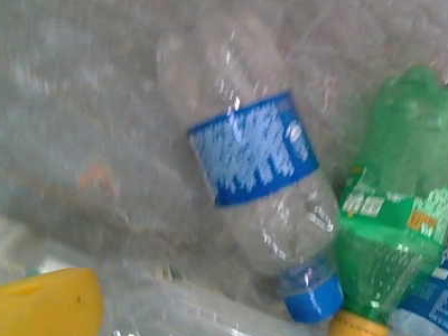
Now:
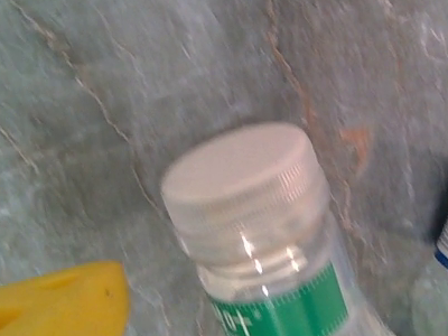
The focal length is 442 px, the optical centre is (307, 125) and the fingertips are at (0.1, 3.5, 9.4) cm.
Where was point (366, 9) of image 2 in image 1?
[31, 101]
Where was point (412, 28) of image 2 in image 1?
[78, 83]
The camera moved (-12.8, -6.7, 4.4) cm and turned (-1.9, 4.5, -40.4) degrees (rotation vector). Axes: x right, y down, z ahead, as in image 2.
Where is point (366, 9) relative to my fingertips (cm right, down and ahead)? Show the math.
Same point in image 1: (31, 101)
Lens distortion: small
Without the rotation = (31, 101) rotated by (1.9, -4.5, 40.4) degrees = (73, -110)
Shift in x = 73 - 366 = -293 px
Pixels from centre = 73 - 307 = -234 px
Depth = (focal length · move right - pixels from centre · move ahead) / shift = (442 · (-12.8) - (-234) · 4.4) / (-293) = (-5657.6 - (-1029.6)) / (-293) = -4628 / (-293) = 15.8 cm
Right of the camera = (x - centre x) · depth / focal length = (366 - 307) · 15.8 / 442 = 2.1 cm
Down from the camera = (y - centre y) · depth / focal length = (9 - 125) · 15.8 / 442 = -4.1 cm
Offset = (right, down, depth) - fingertips = (2.1, -4.1, 15.8) - (0.1, 3.5, 9.4) = (2.0, -7.6, 6.4) cm
Would closing now pinch that exact spot? no
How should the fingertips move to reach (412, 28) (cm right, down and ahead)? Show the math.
Same point in image 1: (78, 83)
Lens distortion: small
Without the rotation = (78, 83) rotated by (1.9, -4.5, 40.4) degrees = (125, -90)
Shift in x = 125 - 412 = -287 px
Pixels from centre = 125 - 307 = -182 px
Depth = (focal length · move right - pixels from centre · move ahead) / shift = (442 · (-12.8) - (-182) · 4.4) / (-287) = (-5657.6 - (-800.8)) / (-287) = -4856.8 / (-287) = 16.9 cm
Right of the camera = (x - centre x) · depth / focal length = (412 - 307) · 16.9 / 442 = 4.0 cm
Down from the camera = (y - centre y) · depth / focal length = (28 - 125) · 16.9 / 442 = -3.7 cm
Offset = (right, down, depth) - fingertips = (4.0, -3.7, 16.9) - (0.1, 3.5, 9.4) = (3.9, -7.2, 7.5) cm
Would closing now pinch that exact spot? no
